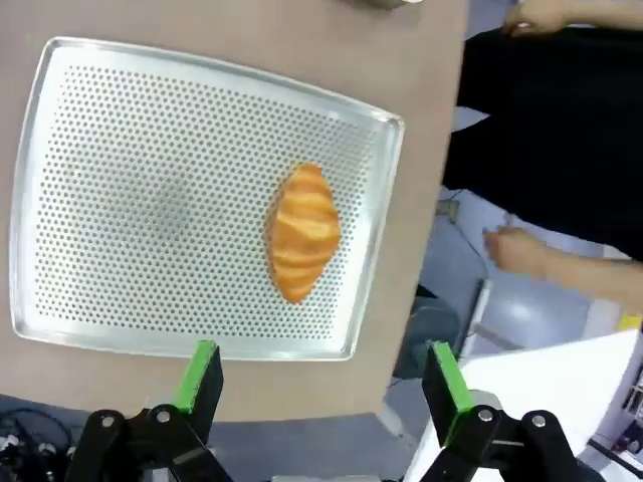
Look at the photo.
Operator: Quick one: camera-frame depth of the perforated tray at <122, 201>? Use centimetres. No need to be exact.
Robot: The perforated tray at <122, 201> sits about 31 cm away.
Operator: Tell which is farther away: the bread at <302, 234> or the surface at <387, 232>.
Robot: The more distant is the surface at <387, 232>.
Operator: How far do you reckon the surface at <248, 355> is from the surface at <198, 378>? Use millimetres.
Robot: Just about 298 mm.
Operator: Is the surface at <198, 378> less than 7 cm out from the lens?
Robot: no
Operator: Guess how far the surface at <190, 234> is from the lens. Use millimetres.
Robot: 348 mm, roughly.
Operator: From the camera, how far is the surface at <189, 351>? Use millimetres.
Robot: Close to 365 mm.
